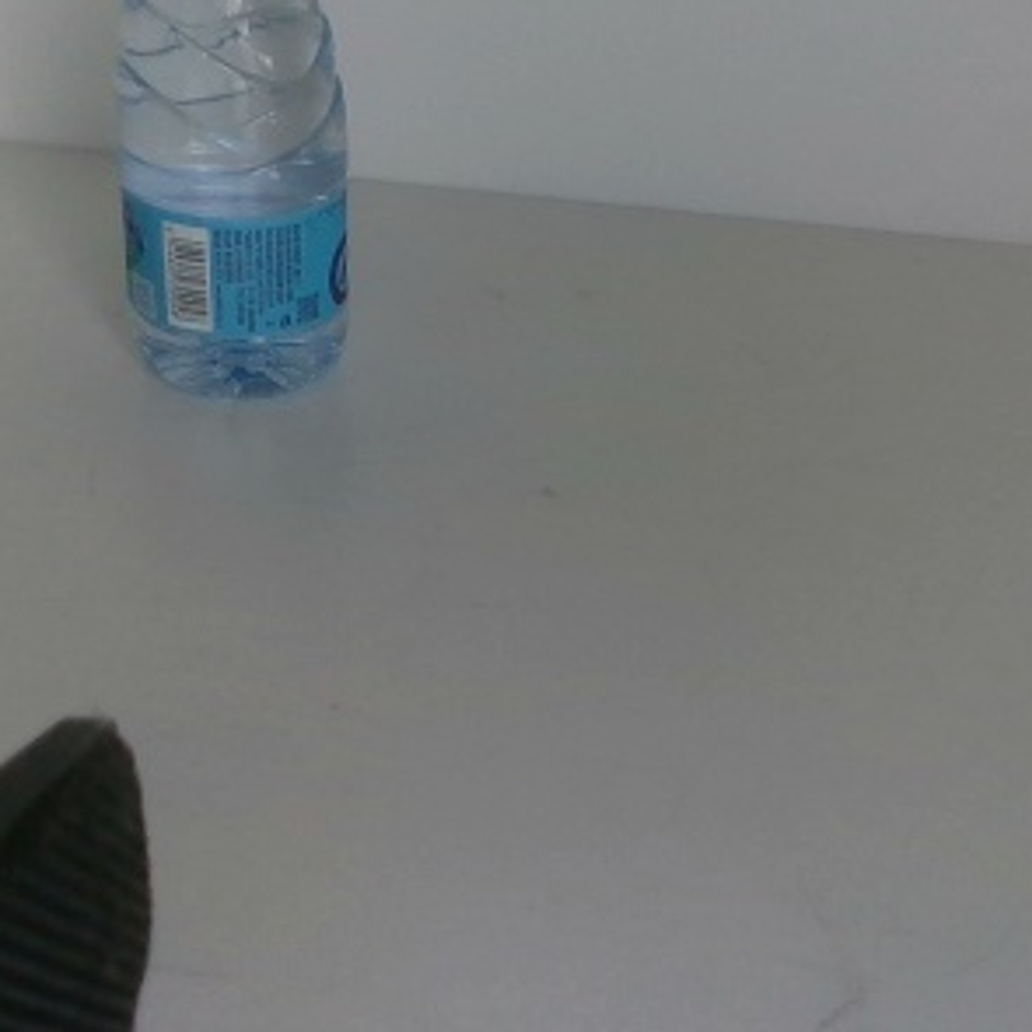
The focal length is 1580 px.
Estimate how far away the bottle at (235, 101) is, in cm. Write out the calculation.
Real size ≈ 6.4 cm
Edge pixels: (120, 101), (341, 101)
Apparent size = 341 − 120 = 221 px
Distance = focal length × real size / apparent size = 1580 × 6.4 / 221 = 45.8 cm
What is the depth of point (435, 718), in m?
0.369
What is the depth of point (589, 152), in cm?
64.3
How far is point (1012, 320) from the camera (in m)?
0.595
